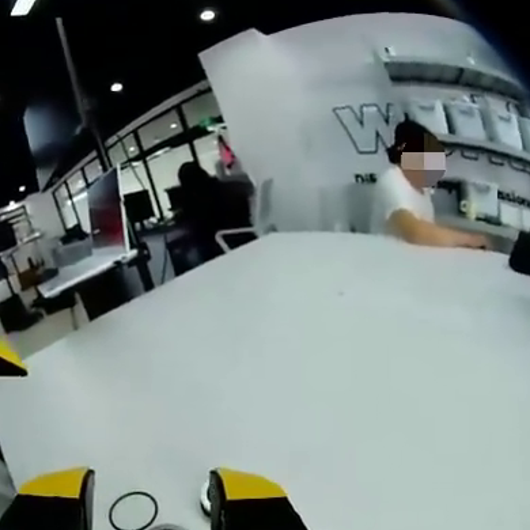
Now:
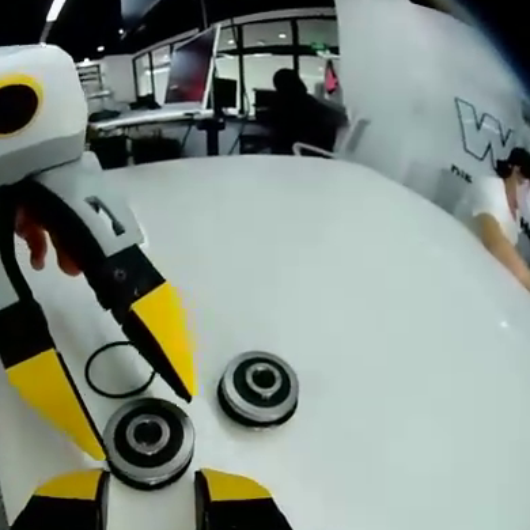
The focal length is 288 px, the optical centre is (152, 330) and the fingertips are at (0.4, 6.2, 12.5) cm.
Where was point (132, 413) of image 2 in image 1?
out of view
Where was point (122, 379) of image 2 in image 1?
[139, 518]
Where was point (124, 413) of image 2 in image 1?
out of view
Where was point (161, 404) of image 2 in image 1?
[167, 528]
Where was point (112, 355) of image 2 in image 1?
[128, 502]
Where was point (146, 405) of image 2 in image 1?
out of view
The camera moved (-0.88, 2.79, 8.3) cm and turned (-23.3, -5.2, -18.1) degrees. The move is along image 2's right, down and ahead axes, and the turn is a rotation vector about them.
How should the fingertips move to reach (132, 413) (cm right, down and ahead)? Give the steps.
Match in image 1: out of view, so can't triangulate
Depth by eye ≈ 13.1 cm
Right of the camera ≈ -1.0 cm
Down from the camera ≈ 3.9 cm
From the fingertips = (right, down, depth) − fingertips = (-1.0, 3.9, 13.1) − (0.4, 6.2, 12.5) = (-1.4, -2.3, 0.6) cm
Between the fingers? no
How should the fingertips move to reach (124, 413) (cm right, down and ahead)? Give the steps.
Match in image 1: out of view, so can't triangulate
Depth by eye ≈ 13.1 cm
Right of the camera = (x − centre x) × depth ÷ focal length = (124 − 152) × 13.1 ÷ 288 = -1.3 cm
Down from the camera = (y − centre y) × depth ÷ focal length = (413 − 330) × 13.1 ÷ 288 = 3.8 cm
From the fingertips = (right, down, depth) − fingertips = (-1.3, 3.8, 13.1) − (0.4, 6.2, 12.5) = (-1.7, -2.4, 0.6) cm
Between the fingers? no
